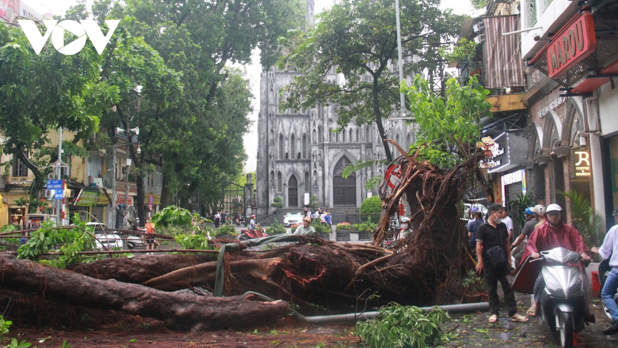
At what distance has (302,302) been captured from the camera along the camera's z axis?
7098 millimetres

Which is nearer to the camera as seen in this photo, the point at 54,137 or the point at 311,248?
the point at 311,248

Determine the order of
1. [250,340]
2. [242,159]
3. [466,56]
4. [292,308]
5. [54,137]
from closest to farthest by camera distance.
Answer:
[250,340]
[292,308]
[466,56]
[54,137]
[242,159]

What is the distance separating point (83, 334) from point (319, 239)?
3.23 metres

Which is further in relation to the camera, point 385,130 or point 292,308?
point 385,130

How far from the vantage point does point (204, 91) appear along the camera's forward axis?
26.0 metres

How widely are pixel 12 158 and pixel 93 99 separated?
1658 cm

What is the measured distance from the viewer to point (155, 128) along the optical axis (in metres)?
24.5

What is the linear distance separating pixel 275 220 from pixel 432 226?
25722mm

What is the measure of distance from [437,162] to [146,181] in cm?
3663

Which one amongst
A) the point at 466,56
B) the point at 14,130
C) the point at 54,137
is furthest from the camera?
the point at 54,137

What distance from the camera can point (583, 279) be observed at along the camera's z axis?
5.32 metres

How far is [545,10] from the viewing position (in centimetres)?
1025

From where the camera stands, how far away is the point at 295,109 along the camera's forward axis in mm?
19640

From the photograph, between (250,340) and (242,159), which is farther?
(242,159)

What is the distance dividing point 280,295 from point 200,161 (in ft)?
76.2

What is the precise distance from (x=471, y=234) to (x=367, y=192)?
40.2 meters

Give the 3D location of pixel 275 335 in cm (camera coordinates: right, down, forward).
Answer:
(-38, 186, 594)

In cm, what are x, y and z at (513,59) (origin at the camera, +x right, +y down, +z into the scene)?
(597, -336, 1511)

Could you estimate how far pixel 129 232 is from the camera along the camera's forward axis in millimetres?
7596

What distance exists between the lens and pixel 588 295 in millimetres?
5401

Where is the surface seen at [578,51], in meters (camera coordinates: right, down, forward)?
(4.46, -2.02, 8.55)

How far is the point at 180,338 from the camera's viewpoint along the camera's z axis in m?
5.66
